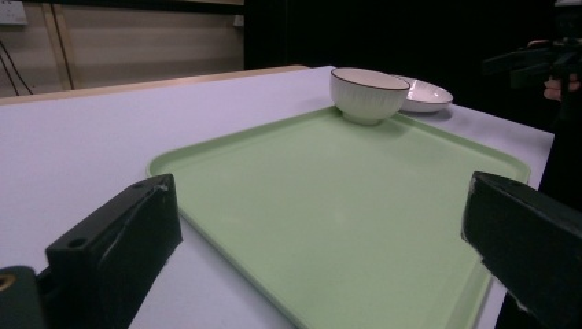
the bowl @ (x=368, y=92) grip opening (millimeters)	98
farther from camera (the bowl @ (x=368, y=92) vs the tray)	bowl
